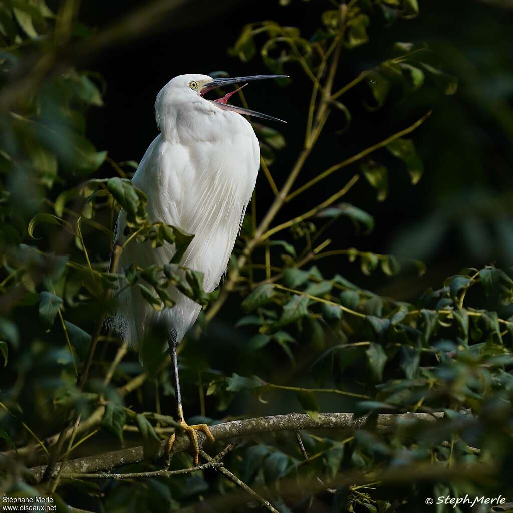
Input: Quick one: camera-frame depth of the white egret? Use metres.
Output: 1.2 m
